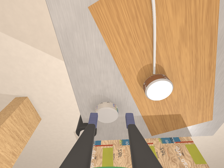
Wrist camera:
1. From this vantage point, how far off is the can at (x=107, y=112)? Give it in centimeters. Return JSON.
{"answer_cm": 39.0}
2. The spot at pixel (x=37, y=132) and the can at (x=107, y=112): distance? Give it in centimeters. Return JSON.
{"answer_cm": 226.7}
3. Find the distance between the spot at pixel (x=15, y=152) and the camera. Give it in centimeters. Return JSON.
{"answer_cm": 133.1}
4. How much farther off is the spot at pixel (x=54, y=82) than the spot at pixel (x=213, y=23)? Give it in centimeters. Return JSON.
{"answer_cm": 117.5}
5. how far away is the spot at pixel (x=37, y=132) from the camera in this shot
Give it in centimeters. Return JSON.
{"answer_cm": 204.3}
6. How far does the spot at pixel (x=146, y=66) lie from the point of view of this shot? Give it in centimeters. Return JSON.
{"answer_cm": 33.1}
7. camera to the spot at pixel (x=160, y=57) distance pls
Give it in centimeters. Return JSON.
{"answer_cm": 31.6}
